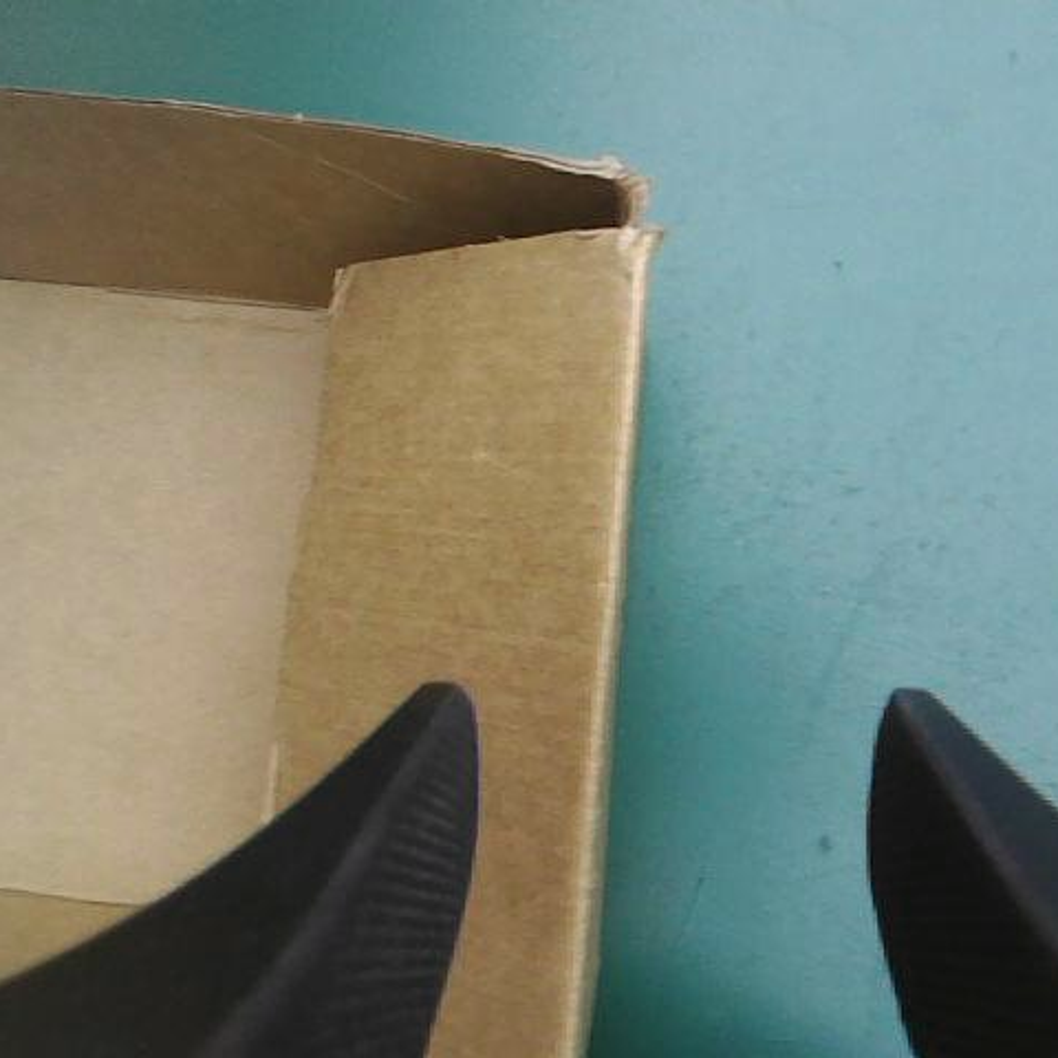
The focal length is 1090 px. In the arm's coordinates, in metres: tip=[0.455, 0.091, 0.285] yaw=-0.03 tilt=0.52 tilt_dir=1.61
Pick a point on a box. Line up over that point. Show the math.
Box: pixel (298, 375)
Where the gripper would land: (687, 693)
Offset right in the image ≈ -0.119 m
Offset up in the image ≈ 0.092 m
Image right, in the arm's axes = (cos(yaw), sin(yaw)) = (cos(-0.03), sin(-0.03)) = (1.000, -0.030)
Image up, in the arm's axes = (-sin(yaw), cos(yaw)) = (0.030, 1.000)
Move = offset right × image right + offset up × image up = -0.119 × (1.000, -0.030) + 0.092 × (0.030, 1.000) = (-0.116, 0.096) m
Goal = tip + move = (0.455, 0.091) + (-0.116, 0.096) = (0.339, 0.187) m
Length of the move = √((-0.116)² + 0.096²) = 0.151 m
Already lined up (within 0.02 m)? 0.151 ≥ 0.02, so no
